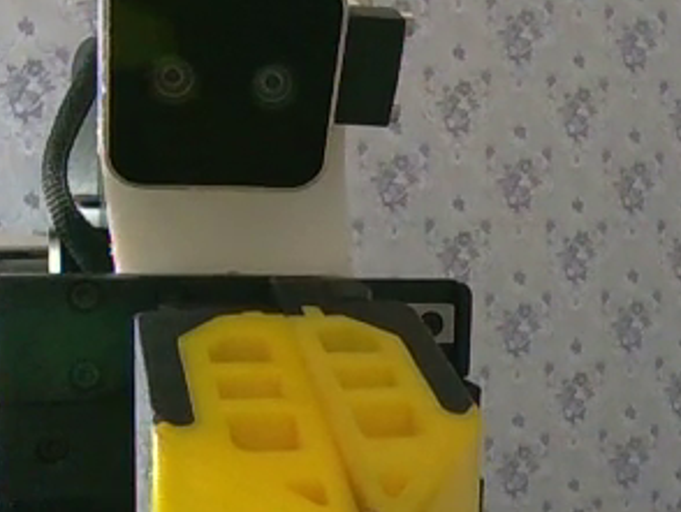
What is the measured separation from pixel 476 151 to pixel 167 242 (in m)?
0.63

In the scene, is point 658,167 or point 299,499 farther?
point 658,167

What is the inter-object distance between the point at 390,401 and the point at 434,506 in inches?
0.96

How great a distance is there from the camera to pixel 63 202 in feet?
0.92

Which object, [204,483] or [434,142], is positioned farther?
[434,142]

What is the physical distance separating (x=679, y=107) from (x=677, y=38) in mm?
64

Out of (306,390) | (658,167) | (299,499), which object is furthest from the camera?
(658,167)

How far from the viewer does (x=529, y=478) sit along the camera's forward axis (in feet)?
2.65

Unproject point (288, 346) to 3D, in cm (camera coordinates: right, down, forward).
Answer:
(-0.9, 1.6, 15.6)

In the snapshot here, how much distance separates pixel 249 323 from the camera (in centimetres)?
16.4

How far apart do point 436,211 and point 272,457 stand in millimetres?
671

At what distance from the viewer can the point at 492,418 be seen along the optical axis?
800 mm

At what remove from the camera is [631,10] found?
82.6cm

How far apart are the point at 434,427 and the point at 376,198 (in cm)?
63.9

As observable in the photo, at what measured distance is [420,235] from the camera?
0.78m

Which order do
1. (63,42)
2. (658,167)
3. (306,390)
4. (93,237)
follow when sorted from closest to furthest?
1. (306,390)
2. (93,237)
3. (63,42)
4. (658,167)

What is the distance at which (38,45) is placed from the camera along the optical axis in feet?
2.32

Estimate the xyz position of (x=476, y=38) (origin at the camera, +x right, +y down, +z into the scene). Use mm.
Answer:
(118, -187, 790)

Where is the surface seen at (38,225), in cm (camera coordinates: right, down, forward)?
(-22.9, -2.2, 70.9)

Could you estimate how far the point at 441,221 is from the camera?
2.575ft

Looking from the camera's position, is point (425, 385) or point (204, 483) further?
point (425, 385)

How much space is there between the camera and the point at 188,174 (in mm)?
181
